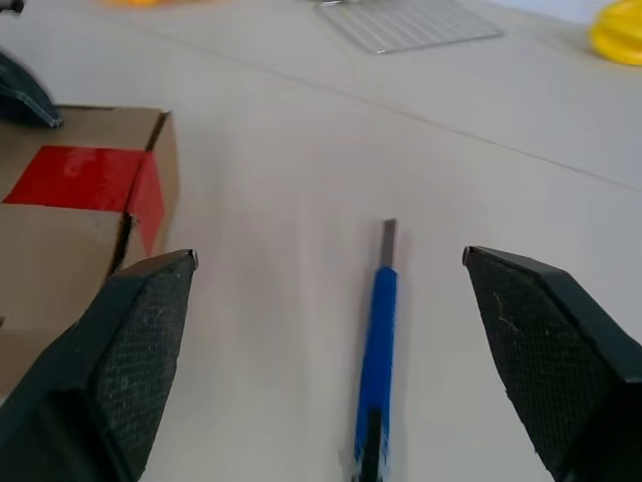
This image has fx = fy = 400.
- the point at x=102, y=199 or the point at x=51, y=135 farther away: point at x=51, y=135
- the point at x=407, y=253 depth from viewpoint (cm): 26
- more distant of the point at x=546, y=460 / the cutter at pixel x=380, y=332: cutter at pixel x=380, y=332
